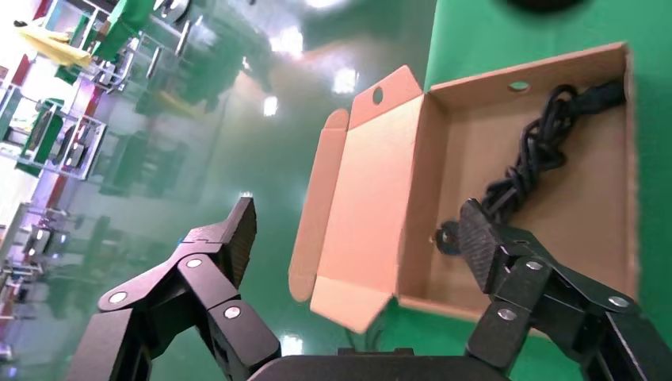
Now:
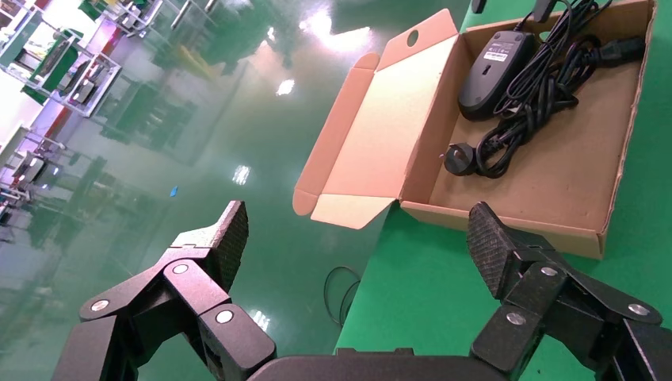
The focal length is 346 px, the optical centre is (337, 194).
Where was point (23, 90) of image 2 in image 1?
[16, 167]
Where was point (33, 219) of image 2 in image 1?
[50, 289]
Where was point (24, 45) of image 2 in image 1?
[10, 123]
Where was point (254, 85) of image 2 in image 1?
[237, 120]
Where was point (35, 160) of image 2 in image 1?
[41, 232]
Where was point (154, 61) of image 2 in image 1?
[138, 111]
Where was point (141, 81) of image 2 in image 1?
[128, 133]
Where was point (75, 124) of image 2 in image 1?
[73, 188]
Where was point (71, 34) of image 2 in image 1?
[52, 103]
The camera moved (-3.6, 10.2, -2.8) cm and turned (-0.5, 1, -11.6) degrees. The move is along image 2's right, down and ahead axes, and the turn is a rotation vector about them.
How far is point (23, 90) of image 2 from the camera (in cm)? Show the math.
In image 1: (16, 167)
Lens distortion: small
Without the rotation = (16, 167) rotated by (0.5, -1, 11.6) degrees = (17, 98)
Disparity in y = 98 − 90 = 8 px, too small to triangulate
Estimated depth ≈ 447.0 cm
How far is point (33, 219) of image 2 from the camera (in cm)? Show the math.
In image 1: (50, 289)
Lens distortion: small
Without the rotation = (50, 289) rotated by (0.5, -1, 11.6) degrees = (27, 226)
Disparity in y = 226 − 219 = 7 px, too small to triangulate
Estimated depth ≈ 420.3 cm
